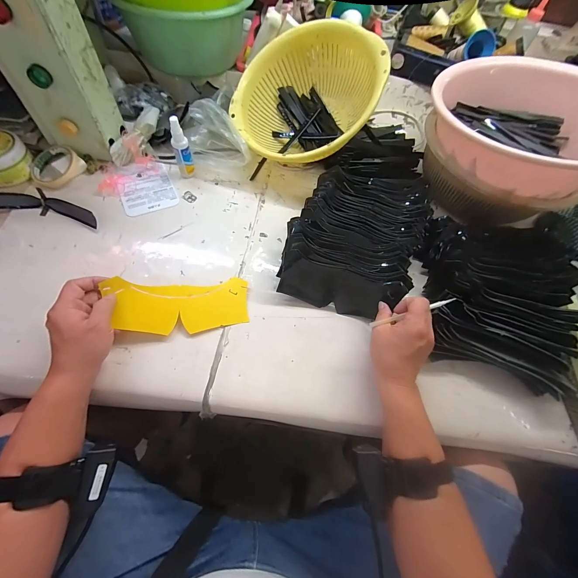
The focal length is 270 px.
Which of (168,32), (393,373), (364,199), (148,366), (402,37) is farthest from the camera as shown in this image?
(402,37)

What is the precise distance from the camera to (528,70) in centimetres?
50.9

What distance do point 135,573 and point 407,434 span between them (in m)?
0.387

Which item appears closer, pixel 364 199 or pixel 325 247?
pixel 325 247

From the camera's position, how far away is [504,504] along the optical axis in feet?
1.236

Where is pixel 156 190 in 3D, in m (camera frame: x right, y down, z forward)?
(-0.275, -0.205, 0.559)

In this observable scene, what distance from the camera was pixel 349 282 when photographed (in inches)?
16.75

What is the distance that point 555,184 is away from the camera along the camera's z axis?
442 mm

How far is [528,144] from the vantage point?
0.494 metres

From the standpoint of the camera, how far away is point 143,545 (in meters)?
0.364

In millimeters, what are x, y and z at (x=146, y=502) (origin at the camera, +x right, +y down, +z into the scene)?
(-210, 315, 397)

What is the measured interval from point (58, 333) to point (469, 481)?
23.72 inches

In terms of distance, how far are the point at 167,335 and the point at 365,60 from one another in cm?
61.8

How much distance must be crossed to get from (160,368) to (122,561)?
9.39 inches

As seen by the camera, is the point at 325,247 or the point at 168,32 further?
the point at 168,32

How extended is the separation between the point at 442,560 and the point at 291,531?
0.247 m

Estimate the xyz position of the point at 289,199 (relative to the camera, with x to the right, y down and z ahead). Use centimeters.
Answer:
(0.0, -18.9, 56.7)

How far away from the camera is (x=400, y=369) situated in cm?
34.6

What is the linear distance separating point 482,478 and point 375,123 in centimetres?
75.8

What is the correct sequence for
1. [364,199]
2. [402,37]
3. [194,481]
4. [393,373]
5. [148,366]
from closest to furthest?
[393,373] < [148,366] < [364,199] < [402,37] < [194,481]

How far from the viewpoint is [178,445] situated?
98.8 cm

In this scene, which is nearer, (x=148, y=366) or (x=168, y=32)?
(x=148, y=366)

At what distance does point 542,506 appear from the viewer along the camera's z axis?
0.838 meters
